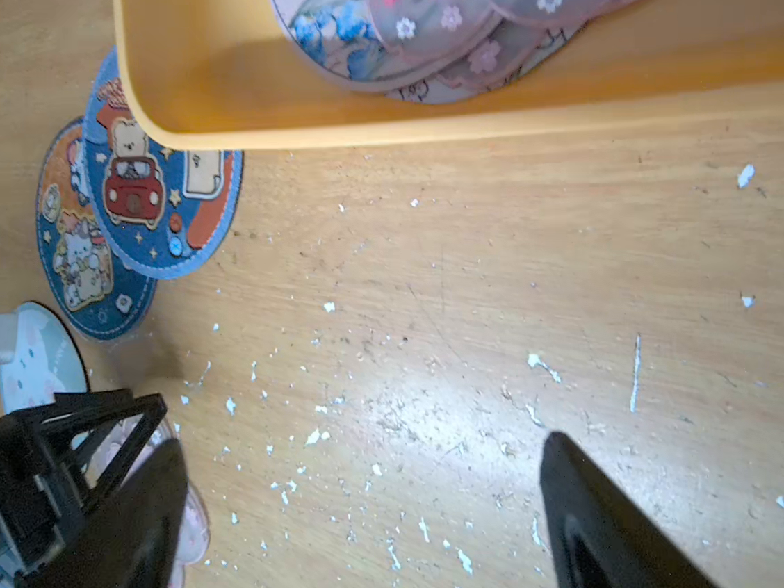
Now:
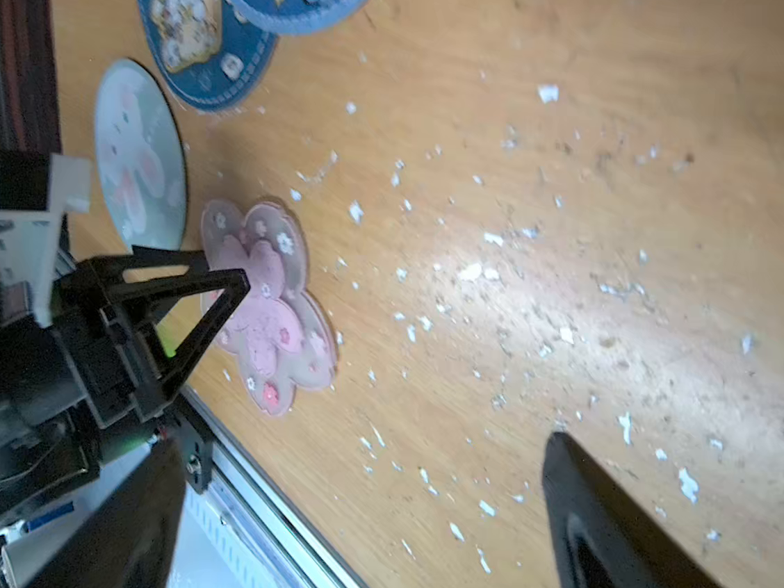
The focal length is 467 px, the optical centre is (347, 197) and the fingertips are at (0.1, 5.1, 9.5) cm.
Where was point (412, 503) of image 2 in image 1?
out of view
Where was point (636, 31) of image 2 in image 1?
[362, 268]
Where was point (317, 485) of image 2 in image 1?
out of view
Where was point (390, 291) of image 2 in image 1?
[264, 465]
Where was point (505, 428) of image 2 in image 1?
[359, 558]
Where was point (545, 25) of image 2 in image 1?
[318, 266]
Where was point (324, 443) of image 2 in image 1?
out of view
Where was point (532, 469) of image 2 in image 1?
[383, 586]
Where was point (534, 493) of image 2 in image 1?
out of view
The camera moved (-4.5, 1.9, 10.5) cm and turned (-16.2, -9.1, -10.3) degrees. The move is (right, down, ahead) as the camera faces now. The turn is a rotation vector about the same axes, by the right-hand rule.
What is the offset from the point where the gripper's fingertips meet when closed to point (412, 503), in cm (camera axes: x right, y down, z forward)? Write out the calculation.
In image 1: out of view, so can't triangulate
Depth by eye ≈ 26.1 cm
Right of the camera ≈ 3.6 cm
Down from the camera ≈ 15.9 cm
Offset = (right, down, depth) − fingertips = (3.6, 15.9, 26.1) − (0.1, 5.1, 9.5) = (3.5, 10.8, 16.6) cm
Between the fingers? no
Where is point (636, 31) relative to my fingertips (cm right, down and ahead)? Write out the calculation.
In image 1: (362, 268)
Lens distortion: small
With the camera's turn undone = (362, 268) rotated by (16.2, 9.1, 10.3) degrees = (436, 144)
Disparity in x = 436 − 636 = -200 px
Pixels from centre = 436 − 347 = 89 px
Depth = (focal length × move right − pixels from centre × move ahead) ÷ disparity = (467 × (-4.5) − 89 × 10.5) ÷ (-200) = (-2101.5 − 934.5) ÷ (-200) = -3036 ÷ (-200) = 15.2 cm
Right of the camera ≈ 9.4 cm
Down from the camera ≈ -5.0 cm
Offset = (right, down, depth) − fingertips = (9.4, -5.0, 15.2) − (0.1, 5.1, 9.5) = (9.3, -10.1, 5.7) cm
Between the fingers? no
